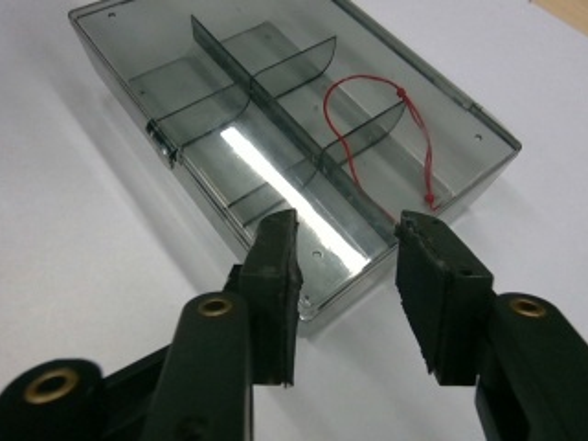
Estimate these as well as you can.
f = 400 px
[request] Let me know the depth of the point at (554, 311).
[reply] 67 millimeters
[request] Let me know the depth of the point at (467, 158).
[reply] 202 millimeters
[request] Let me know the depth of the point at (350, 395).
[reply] 165 millimeters
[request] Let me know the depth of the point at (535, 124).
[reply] 240 millimeters
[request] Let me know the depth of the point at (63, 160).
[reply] 213 millimeters
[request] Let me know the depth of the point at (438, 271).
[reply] 75 millimeters
